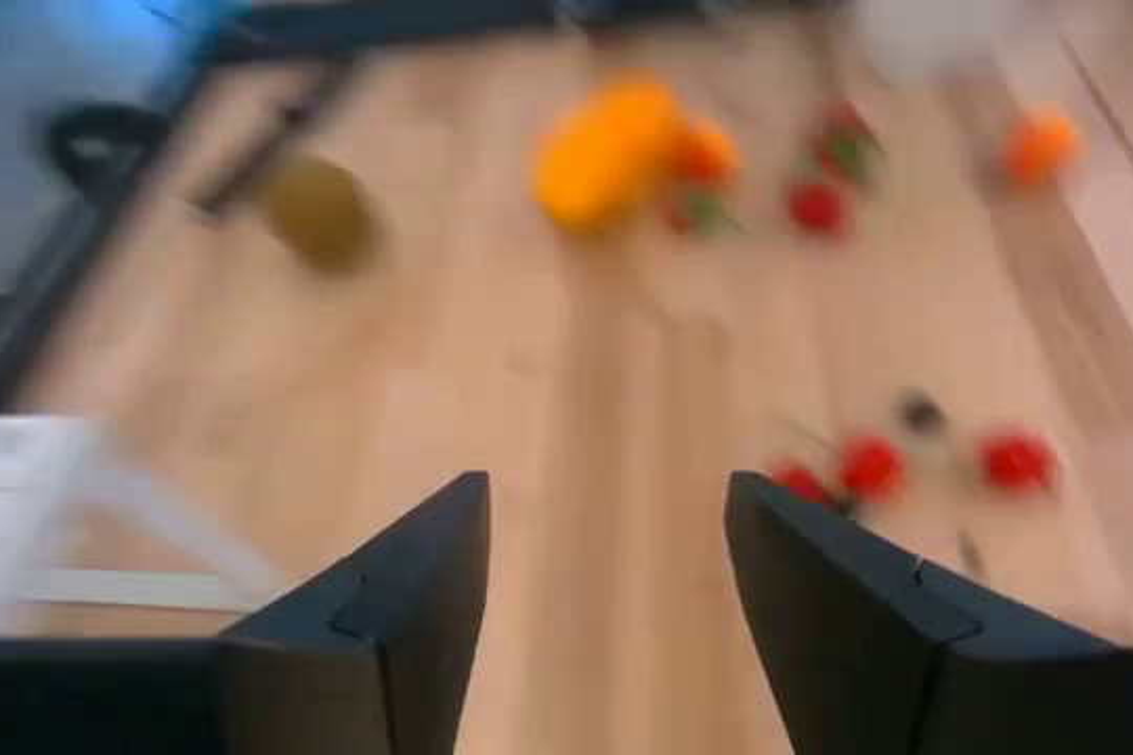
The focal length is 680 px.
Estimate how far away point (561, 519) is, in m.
0.293
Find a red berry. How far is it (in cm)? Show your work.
Pixel: (873, 462)
Edge pixels: (873, 437), (873, 495)
Apparent size = 495 - 437 = 58 px
Actual size ~ 2.3 cm
Depth = focal length * actual size / apparent size = 680 * 2.3 / 58 = 27.0 cm
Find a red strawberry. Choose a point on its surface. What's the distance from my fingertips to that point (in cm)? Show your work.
Where the fingertips would meet: at (621, 503), depth ~ 11.0 cm
Red strawberry: at (817, 208), depth ~ 34.7 cm
Ahead = object depth - fingertip depth = 34.7 - 11.0 = 23.7 cm
Right of the fingertips ~ 12.3 cm
Down from the fingertips ~ -10.9 cm
Total distance = sqrt(ahead**2 + right**2 + down**2) = sqrt(23.7**2 + 12.3**2 + (-10.9)**2) = 28.8 cm
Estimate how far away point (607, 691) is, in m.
0.250
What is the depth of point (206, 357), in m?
0.387
